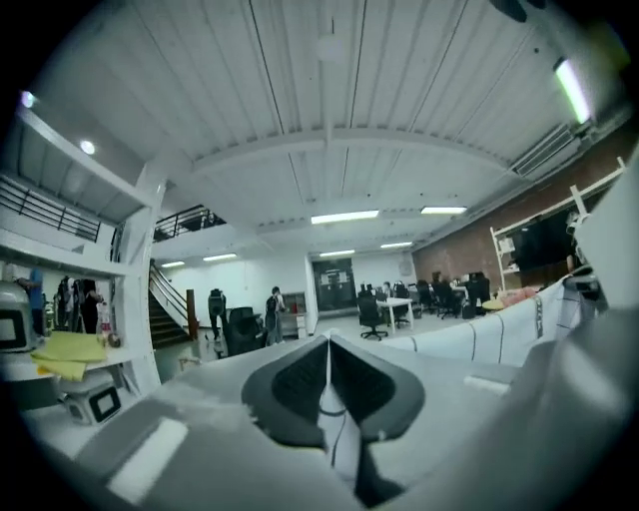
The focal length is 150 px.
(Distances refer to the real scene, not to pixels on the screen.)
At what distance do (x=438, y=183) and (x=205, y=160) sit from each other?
3549 millimetres

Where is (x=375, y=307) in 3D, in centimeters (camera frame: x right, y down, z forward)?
(123.1, 115.9, 333.8)

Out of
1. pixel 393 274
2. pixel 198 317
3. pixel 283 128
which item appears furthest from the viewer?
pixel 393 274

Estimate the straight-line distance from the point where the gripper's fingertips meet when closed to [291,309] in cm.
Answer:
413.7

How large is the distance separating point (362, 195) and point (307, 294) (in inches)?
111.58

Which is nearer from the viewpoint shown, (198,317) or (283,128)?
(283,128)

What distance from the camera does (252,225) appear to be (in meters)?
3.063

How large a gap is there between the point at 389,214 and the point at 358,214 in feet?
4.110

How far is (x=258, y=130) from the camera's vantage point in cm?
117.7

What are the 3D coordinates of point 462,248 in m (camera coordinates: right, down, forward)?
(4.128, -0.319, 3.516)

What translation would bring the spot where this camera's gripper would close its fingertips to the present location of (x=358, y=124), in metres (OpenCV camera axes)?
(0.362, -1.463, 1.130)

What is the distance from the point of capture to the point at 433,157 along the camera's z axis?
1.611 meters

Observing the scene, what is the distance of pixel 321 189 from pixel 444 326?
3926 millimetres

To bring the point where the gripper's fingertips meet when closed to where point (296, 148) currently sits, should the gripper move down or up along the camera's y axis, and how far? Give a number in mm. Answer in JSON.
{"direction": "up", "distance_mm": 1168}

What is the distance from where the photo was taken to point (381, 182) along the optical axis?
7.206ft

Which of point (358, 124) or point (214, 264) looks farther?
point (214, 264)

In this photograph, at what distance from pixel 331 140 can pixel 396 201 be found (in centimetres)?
204.9

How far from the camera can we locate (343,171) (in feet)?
6.362

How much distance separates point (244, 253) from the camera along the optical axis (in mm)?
4123

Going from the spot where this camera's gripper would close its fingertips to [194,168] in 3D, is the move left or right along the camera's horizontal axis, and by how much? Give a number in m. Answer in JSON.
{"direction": "left", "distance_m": 1.510}

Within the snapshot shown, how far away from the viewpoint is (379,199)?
2676mm

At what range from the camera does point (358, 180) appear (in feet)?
7.041

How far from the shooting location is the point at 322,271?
5.054m

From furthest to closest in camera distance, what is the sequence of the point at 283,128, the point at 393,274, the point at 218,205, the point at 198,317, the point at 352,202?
the point at 393,274
the point at 198,317
the point at 352,202
the point at 218,205
the point at 283,128

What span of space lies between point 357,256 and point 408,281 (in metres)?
2.040

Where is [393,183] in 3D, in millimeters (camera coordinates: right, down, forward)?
(1174, -1265, 2225)

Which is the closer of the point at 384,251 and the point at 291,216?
the point at 291,216
